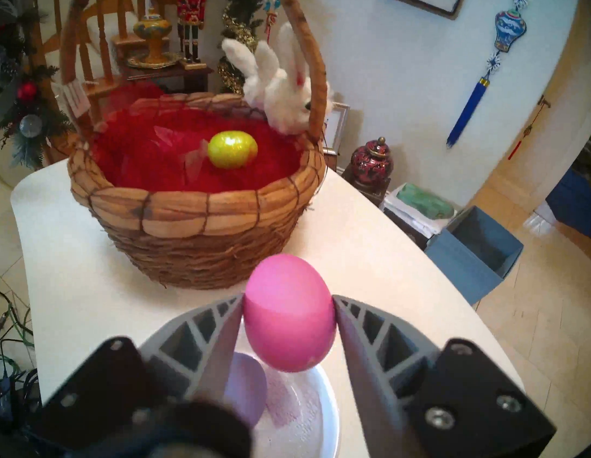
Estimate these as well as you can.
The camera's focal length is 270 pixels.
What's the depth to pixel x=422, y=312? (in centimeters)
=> The camera is 29.5 cm from pixel x=422, y=312.
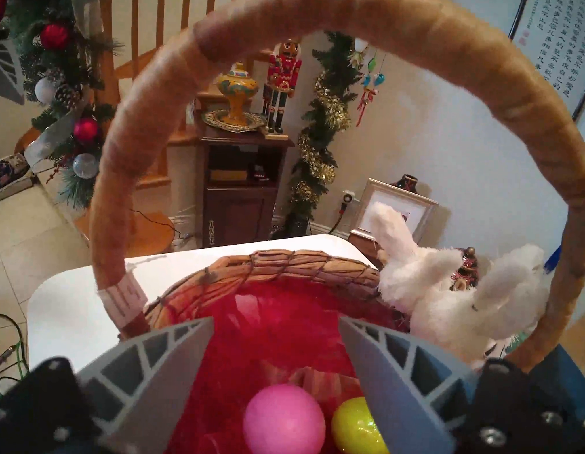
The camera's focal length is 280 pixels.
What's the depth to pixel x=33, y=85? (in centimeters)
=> The camera is 61.6 cm from pixel x=33, y=85.
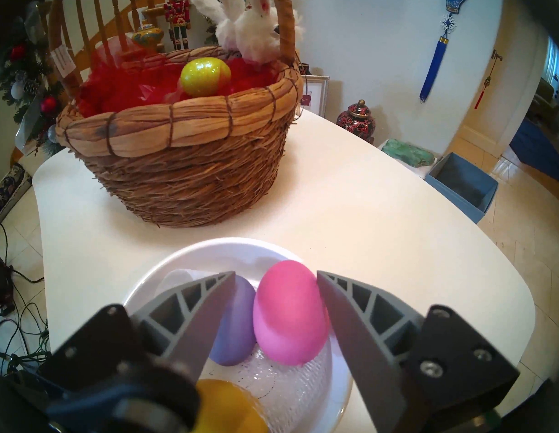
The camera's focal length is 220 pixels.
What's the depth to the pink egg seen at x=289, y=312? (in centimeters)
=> The camera is 10.5 cm from the pink egg seen at x=289, y=312.
